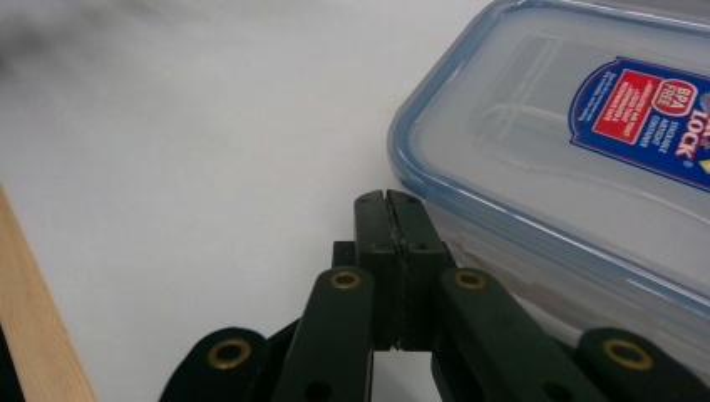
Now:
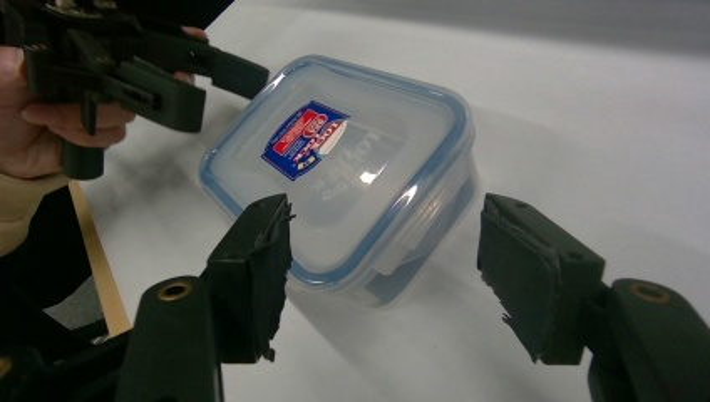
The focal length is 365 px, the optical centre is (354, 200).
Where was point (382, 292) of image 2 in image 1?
hidden
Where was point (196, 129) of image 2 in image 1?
moved
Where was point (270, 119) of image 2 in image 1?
moved
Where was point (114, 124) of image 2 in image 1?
out of view
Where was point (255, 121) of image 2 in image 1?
moved
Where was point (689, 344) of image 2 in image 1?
on the gripper
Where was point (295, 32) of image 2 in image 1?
out of view
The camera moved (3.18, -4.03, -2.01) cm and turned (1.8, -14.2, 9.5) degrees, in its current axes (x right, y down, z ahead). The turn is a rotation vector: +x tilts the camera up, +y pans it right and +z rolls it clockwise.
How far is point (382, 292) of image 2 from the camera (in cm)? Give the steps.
Match in image 1: hidden, so can't triangulate
Depth ≈ 16.5 cm
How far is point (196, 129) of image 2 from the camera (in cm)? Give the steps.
Match in image 1: it moved, so can't triangulate
Depth ≈ 17.7 cm
